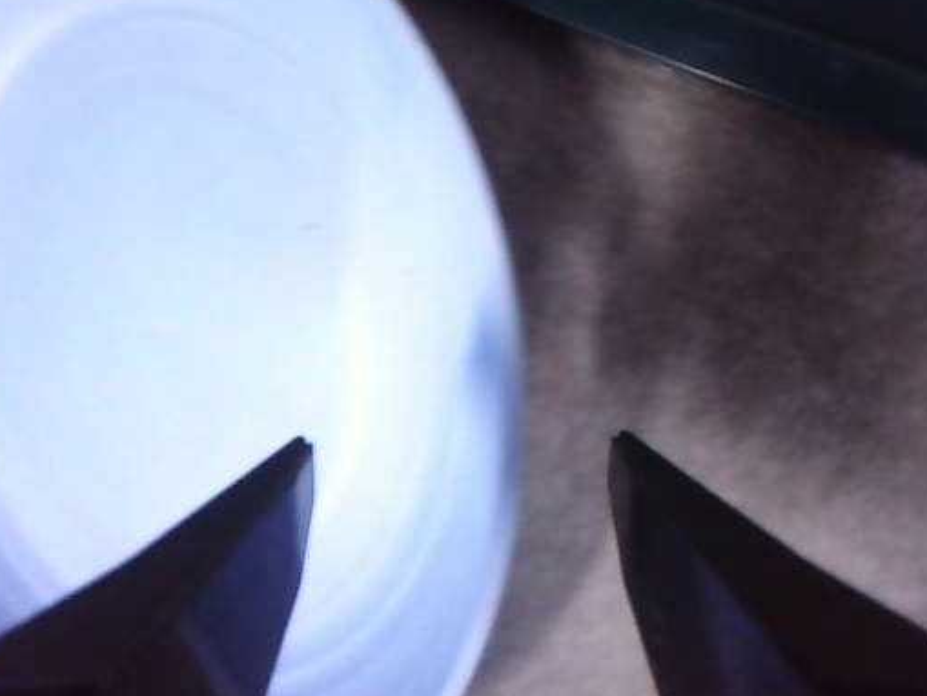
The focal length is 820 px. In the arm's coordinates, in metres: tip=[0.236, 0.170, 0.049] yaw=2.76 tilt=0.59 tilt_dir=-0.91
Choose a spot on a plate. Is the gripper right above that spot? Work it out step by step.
Plate: at (181, 221)
Where the gripper would land: (513, 432)
Error right in the picture ≈ -0.081 m
Error up in the picture ≈ 0.033 m
Picture right, in the arm's axes = (cos(yaw), sin(yaw)) = (cos(2.76), sin(2.76)) = (-0.928, 0.372)
Picture up, in the arm's axes = (-sin(yaw), cos(yaw)) = (-0.372, -0.928)
Move = error right × picture right + error up × picture up = -0.081 × (-0.928, 0.372) + 0.033 × (-0.372, -0.928) = (0.063, -0.061) m
Goal = tip + move = (0.236, 0.170) + (0.063, -0.061) = (0.299, 0.109) m
Length of the move = √(0.063² + (-0.061)²) = 0.088 m
Lined up (within 0.02 m)? 0.088 ≥ 0.02, so no
